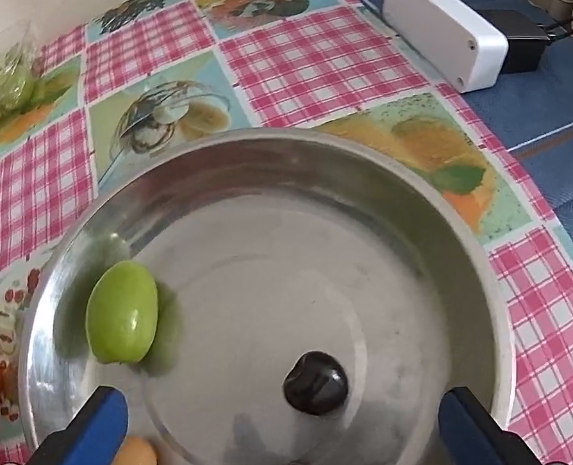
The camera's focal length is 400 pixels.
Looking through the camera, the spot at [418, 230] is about 18 centimetres away.
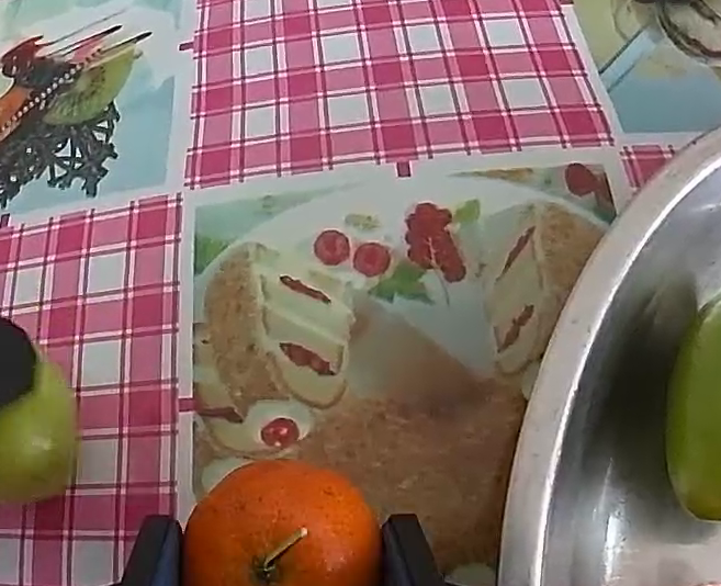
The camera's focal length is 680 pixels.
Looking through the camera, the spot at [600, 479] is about 13 centimetres away.
